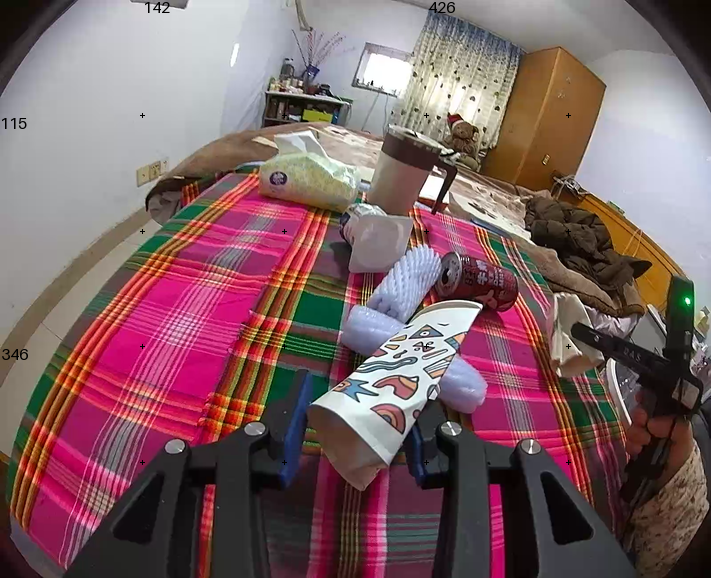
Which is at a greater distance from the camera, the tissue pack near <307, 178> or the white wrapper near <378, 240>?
The tissue pack.
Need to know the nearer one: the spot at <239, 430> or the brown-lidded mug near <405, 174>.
The spot at <239, 430>.
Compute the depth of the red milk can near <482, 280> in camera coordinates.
~247 mm.
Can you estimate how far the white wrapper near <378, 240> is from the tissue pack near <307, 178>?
~156 mm.
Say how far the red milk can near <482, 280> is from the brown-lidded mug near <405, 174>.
~202 mm.
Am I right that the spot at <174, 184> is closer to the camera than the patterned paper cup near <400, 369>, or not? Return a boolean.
False
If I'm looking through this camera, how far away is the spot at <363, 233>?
~243 mm.
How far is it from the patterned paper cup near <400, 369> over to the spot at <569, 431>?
~227 mm.
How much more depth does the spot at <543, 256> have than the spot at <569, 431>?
~487 mm.
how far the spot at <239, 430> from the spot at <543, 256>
~876 mm.
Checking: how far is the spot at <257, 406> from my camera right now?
~147 mm.
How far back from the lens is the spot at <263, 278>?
~227 mm.
